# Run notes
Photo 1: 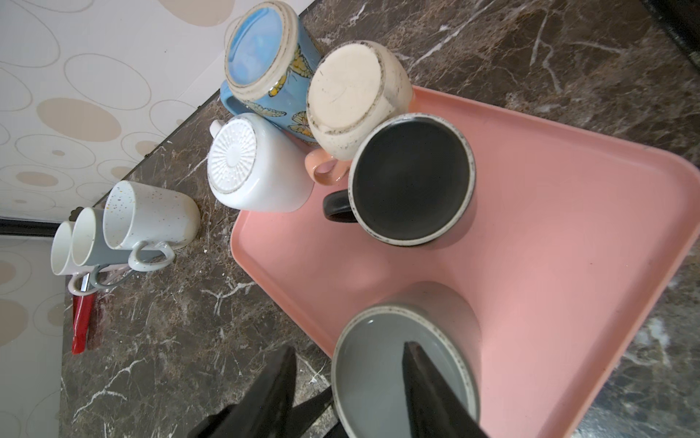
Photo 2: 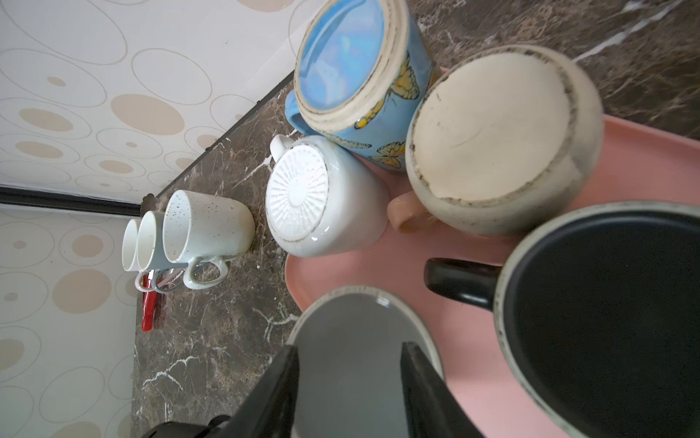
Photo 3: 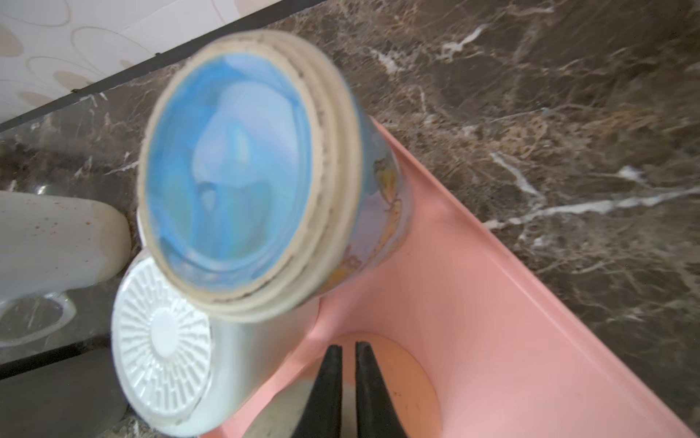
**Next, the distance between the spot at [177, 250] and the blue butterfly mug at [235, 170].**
Straight line: 3.1 cm.

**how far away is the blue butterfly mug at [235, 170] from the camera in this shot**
Close to 7.0 cm.

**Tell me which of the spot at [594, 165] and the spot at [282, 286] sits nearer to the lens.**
It looks like the spot at [282, 286] is nearer.

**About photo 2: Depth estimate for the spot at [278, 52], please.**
37.1 cm.

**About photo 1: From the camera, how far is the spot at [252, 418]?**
Close to 6.1 cm.

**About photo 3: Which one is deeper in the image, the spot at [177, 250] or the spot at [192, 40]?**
The spot at [192, 40] is further away.

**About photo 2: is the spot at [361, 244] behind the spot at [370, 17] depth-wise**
yes

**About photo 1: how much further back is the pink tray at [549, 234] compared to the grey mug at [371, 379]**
That's about 5.8 cm.

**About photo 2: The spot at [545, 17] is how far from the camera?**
18.3 cm.

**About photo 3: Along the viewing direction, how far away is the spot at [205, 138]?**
I'd say 7.4 cm.

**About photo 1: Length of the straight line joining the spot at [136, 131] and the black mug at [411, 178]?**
60.7 cm or so.

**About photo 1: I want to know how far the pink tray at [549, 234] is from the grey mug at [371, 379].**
Just about 17.1 cm.

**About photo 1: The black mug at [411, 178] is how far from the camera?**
The camera is 15.2 cm from the black mug at [411, 178].

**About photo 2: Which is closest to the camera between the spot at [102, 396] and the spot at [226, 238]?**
Looks like the spot at [226, 238].

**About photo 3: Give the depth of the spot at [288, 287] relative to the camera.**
Depth: 6.3 cm.

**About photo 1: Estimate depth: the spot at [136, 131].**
It's roughly 50.1 cm from the lens.

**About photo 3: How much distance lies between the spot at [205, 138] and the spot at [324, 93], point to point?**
Around 4.0 cm, point to point.

